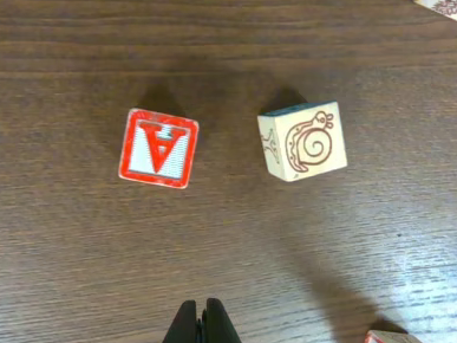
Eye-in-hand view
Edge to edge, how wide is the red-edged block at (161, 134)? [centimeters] 2.9 cm.
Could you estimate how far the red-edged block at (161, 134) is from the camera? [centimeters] 16.1 cm.
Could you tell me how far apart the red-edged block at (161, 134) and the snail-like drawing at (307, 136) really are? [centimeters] 6.5 cm.
